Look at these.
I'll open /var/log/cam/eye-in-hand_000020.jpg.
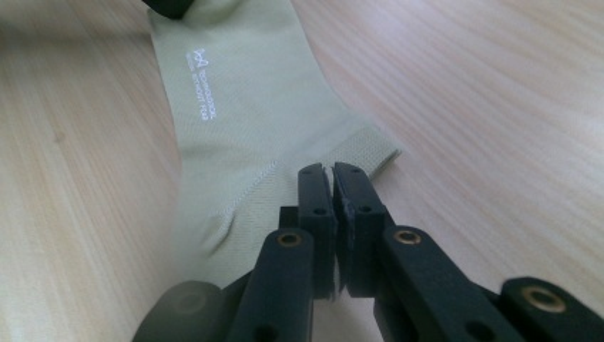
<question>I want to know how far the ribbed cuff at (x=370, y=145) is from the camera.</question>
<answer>12.8 cm</answer>
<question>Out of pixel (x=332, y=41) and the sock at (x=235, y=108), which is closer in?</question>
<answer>the sock at (x=235, y=108)</answer>
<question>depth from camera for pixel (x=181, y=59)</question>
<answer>17.2 cm</answer>
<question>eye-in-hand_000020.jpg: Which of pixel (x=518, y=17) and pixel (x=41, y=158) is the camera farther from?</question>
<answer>pixel (x=518, y=17)</answer>
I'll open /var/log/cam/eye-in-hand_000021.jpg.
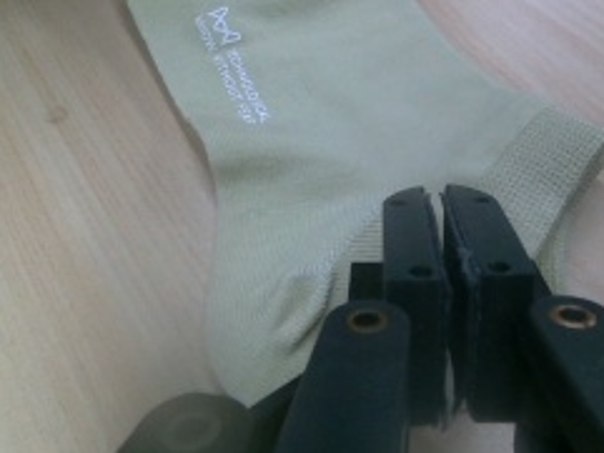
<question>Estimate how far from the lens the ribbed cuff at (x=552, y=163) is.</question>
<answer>11.3 cm</answer>
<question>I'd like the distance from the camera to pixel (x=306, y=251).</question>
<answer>10.9 cm</answer>
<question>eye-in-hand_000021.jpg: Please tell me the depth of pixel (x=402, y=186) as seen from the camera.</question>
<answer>12.0 cm</answer>
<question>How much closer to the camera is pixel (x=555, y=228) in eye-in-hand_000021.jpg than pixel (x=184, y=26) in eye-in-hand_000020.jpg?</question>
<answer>7.6 cm</answer>
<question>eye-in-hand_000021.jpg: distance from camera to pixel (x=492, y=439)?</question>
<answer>10.3 cm</answer>
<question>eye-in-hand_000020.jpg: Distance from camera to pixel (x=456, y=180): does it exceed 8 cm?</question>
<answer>yes</answer>
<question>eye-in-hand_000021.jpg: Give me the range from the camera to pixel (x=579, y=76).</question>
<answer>14.9 cm</answer>
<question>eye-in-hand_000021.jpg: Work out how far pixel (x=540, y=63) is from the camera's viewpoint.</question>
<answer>15.3 cm</answer>
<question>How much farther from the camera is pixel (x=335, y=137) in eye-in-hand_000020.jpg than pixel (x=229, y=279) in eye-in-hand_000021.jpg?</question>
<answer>2.5 cm</answer>
